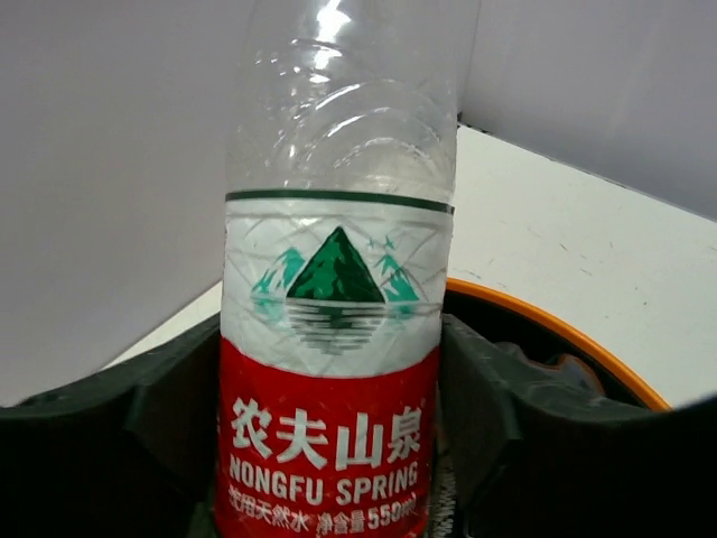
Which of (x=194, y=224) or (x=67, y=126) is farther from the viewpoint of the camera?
(x=194, y=224)

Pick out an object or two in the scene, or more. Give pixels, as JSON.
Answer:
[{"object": "clear bottle", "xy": [336, 336]}]

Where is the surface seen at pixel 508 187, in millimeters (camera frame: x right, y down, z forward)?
(225, -122, 626)

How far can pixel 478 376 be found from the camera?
3.89 inches

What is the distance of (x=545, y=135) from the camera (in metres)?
0.729

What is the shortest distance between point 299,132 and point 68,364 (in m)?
0.433

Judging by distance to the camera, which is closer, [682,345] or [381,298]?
[381,298]

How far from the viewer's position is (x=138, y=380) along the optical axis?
8.7 centimetres

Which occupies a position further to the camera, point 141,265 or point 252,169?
point 141,265

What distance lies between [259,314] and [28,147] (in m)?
0.317

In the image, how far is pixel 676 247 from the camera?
0.537 m

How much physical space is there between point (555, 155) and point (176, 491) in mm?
783

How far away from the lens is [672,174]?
0.629 meters

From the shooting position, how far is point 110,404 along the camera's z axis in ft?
0.248

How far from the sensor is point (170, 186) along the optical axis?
16.59 inches

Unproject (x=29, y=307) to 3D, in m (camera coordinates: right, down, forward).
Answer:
(-0.276, 0.030, 0.374)

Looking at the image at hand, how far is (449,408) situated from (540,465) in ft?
0.205

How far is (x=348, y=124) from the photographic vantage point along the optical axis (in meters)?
0.111
